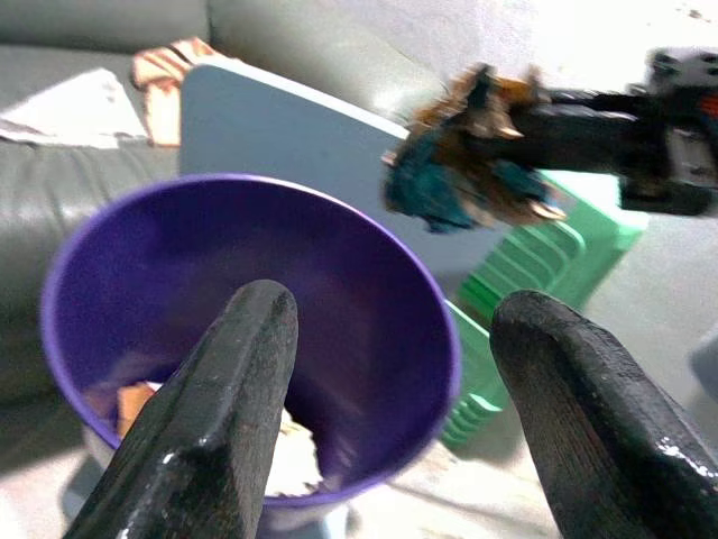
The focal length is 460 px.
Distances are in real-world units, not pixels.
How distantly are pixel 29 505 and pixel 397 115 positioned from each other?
0.791 meters

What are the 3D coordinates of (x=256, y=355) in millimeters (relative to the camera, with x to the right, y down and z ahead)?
(-16, 13, 69)

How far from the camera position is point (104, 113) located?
66.0 cm

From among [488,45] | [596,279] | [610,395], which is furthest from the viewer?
[488,45]

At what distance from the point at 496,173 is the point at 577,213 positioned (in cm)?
55.3

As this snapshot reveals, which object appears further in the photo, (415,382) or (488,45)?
(488,45)

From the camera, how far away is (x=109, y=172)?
1.827 ft

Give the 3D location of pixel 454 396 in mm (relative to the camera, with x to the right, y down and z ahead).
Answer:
(64, 91, 323)

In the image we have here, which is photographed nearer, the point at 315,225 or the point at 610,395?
the point at 610,395

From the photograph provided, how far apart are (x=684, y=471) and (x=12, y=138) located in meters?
0.705

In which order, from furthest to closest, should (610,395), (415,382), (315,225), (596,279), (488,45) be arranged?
(488,45), (596,279), (315,225), (415,382), (610,395)

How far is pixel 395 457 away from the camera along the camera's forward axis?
12.00 inches

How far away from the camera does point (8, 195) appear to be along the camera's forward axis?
0.482 m

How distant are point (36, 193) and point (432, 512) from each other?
0.823 meters

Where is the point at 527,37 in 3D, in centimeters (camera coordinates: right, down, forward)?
(35.8, -50.8, 99.5)

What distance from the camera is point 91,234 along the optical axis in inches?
12.17

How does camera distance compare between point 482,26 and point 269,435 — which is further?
point 482,26

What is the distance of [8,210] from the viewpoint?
476mm

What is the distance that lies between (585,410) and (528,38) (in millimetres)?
1116

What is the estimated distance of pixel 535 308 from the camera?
89mm

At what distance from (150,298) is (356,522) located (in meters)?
0.589

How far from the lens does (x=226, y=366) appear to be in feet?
0.216

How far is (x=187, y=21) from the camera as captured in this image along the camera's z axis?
88.9cm
